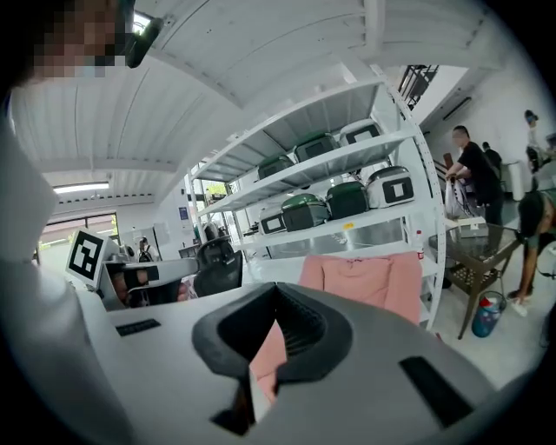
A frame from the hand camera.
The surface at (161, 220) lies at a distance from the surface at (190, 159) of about 95.2 inches.
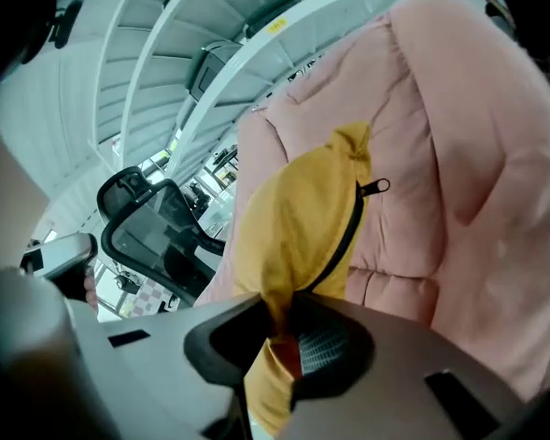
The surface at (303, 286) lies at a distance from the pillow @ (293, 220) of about 1.9 inches.
